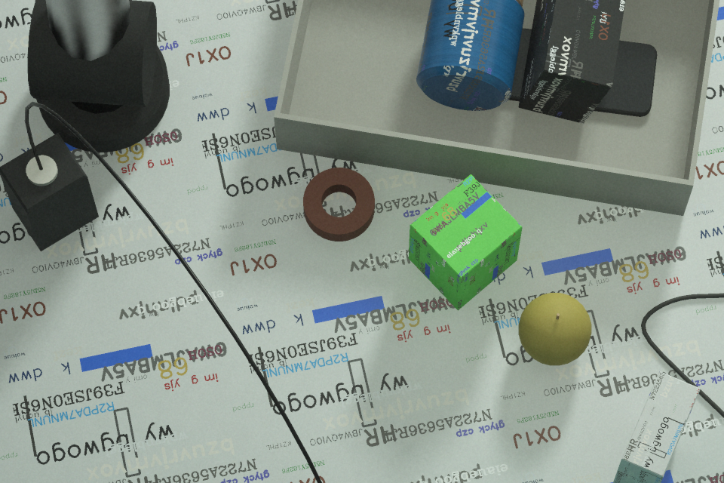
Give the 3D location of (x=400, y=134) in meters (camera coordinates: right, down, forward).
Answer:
(0.034, -0.096, 2.210)

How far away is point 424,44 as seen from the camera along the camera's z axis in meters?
2.257

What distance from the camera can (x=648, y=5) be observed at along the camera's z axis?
7.657ft

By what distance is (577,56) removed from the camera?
86.94 inches

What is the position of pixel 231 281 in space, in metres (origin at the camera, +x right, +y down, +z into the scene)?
(-0.118, 0.036, 2.242)

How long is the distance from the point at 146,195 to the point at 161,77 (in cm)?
11.0

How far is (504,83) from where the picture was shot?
2.231 meters

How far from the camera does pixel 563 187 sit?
2.250m

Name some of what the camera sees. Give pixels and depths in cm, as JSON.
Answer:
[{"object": "box", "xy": [464, 241], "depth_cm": 216.1}]

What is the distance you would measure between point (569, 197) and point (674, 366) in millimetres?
187

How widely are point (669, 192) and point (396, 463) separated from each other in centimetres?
34.6

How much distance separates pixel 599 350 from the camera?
2.217 metres

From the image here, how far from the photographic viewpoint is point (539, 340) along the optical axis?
2.166 m

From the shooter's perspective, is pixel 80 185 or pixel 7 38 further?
pixel 7 38

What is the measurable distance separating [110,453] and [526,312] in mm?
389

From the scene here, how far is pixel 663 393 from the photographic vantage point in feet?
6.631

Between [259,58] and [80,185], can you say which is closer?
[80,185]
